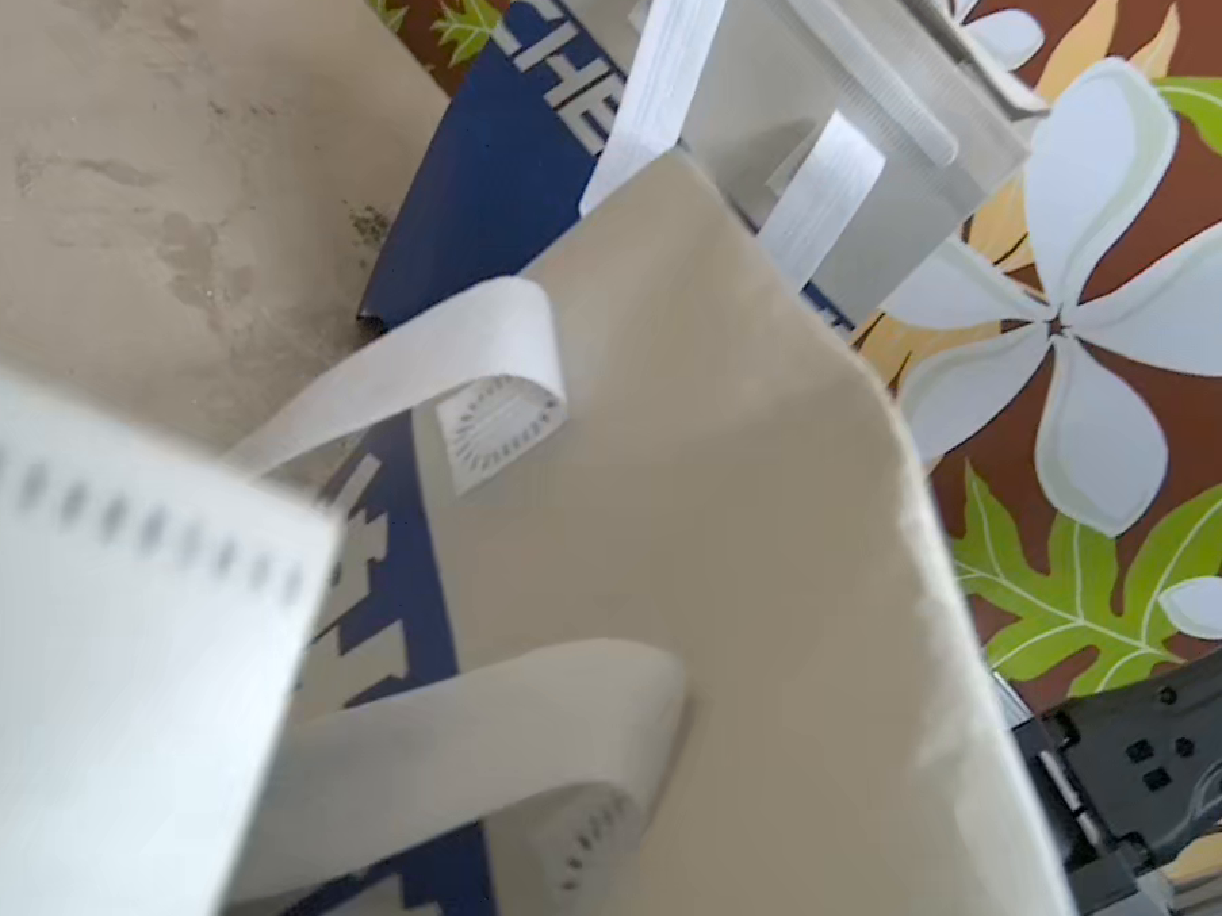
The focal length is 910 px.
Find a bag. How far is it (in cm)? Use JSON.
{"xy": [703, 22], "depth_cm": 33.8}
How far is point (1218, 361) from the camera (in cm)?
53.6
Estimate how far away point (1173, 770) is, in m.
0.347
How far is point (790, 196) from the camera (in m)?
0.335
